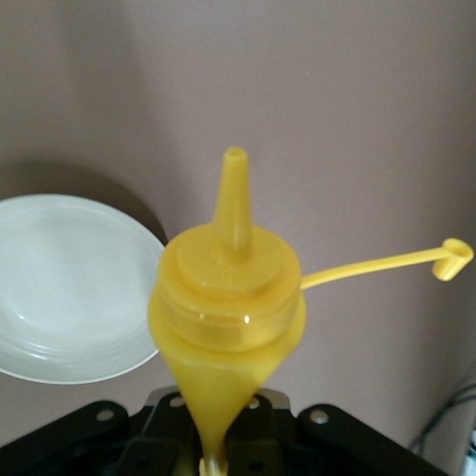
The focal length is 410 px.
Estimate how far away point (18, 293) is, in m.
0.358
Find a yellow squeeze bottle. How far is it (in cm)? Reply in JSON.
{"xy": [226, 312], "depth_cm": 9.8}
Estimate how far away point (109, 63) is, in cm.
28.8
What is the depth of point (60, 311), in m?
0.377
